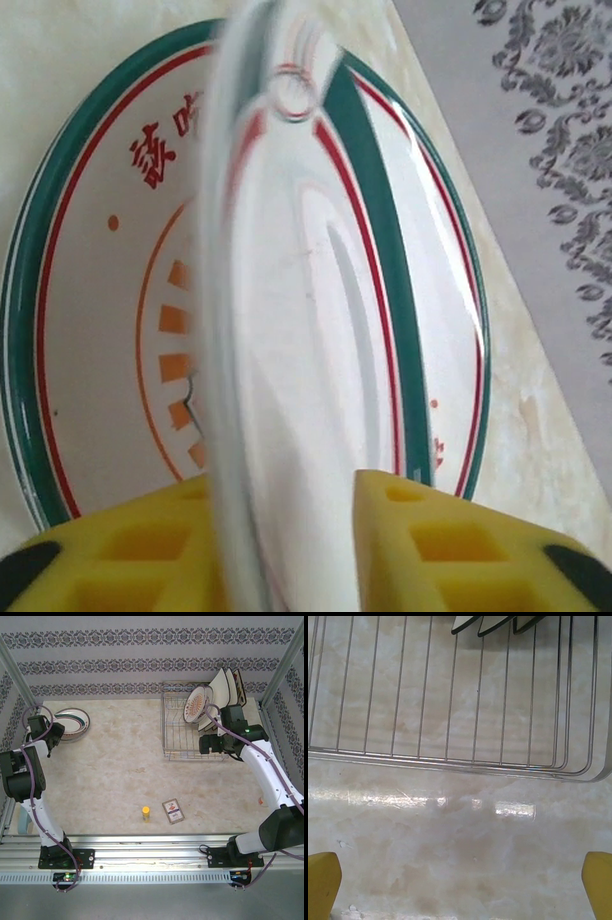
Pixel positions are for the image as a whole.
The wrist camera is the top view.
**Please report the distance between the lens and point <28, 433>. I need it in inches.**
3.7 inches.

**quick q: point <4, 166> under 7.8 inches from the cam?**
Yes.

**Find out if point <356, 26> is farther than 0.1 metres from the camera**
Yes.

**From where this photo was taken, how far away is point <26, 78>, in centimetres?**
12.8 centimetres.

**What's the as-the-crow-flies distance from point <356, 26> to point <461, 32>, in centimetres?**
5.9 centimetres.

